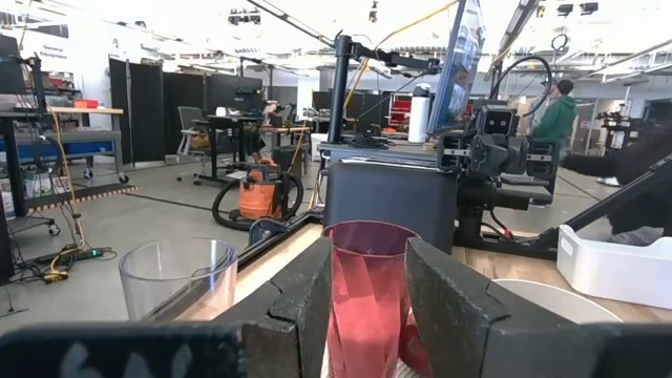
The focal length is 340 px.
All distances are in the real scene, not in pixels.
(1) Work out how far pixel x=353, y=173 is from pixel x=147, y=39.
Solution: 6366 mm
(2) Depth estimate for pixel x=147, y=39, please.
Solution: 5541 mm
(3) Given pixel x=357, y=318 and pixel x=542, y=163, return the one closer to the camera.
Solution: pixel x=357, y=318
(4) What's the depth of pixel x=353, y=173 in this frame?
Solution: 612 mm
